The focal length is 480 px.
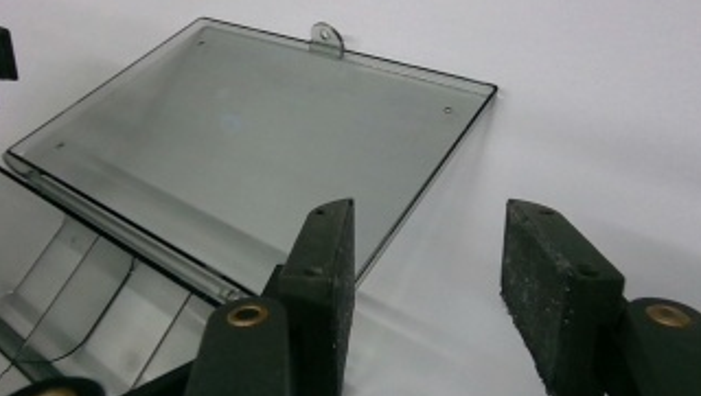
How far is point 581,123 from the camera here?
0.176 metres

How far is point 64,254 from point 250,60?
13.5 cm

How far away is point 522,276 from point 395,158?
11.6cm

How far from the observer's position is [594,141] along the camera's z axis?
17.1cm

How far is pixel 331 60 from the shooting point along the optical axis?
23.6 centimetres

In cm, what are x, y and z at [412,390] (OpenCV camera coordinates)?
(2.1, 6.5, 15.8)

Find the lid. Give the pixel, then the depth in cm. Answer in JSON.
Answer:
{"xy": [255, 132], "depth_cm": 23.5}

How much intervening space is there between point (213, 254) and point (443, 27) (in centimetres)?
14.7

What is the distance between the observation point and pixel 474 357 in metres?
0.155

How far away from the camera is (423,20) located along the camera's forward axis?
22.6cm

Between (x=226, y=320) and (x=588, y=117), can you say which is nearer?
(x=226, y=320)

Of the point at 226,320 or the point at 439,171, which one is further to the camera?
the point at 439,171

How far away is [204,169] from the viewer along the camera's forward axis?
0.237m

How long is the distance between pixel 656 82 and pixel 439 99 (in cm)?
8.4

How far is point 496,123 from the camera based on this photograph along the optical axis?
18.9cm

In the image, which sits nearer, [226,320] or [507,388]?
[226,320]

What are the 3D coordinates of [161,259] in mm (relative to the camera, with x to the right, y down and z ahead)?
(-62, 20, 162)

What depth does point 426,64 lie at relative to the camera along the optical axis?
214mm
